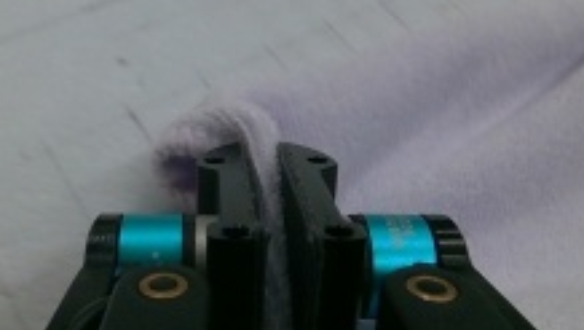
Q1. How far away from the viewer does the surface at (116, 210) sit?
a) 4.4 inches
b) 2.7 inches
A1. a

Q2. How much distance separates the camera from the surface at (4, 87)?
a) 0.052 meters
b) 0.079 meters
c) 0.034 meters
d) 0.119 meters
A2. d

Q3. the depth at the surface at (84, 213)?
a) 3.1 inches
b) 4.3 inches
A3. b

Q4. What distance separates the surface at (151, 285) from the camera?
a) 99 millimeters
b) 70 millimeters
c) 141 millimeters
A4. b

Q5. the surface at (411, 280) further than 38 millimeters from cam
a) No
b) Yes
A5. b

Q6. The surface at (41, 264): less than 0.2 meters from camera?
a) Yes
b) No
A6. a

